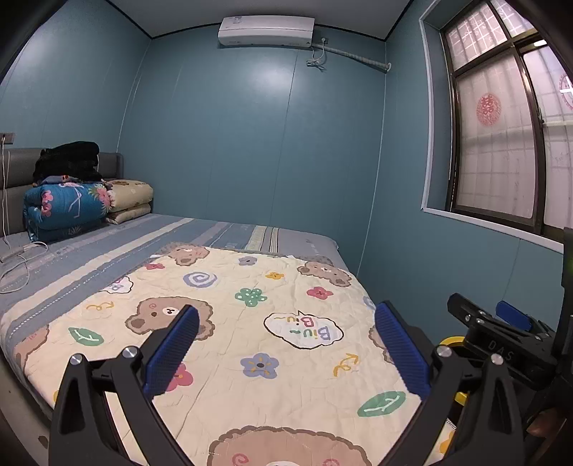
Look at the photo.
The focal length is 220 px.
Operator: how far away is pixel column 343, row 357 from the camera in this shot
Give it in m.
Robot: 0.426 m
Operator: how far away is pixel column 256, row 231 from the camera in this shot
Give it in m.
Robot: 1.691 m
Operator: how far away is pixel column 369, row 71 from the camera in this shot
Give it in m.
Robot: 1.515 m
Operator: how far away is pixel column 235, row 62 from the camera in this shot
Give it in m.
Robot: 1.550 m
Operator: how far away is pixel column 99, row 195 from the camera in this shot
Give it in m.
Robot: 1.066 m
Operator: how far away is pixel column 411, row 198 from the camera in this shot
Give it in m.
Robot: 1.157 m
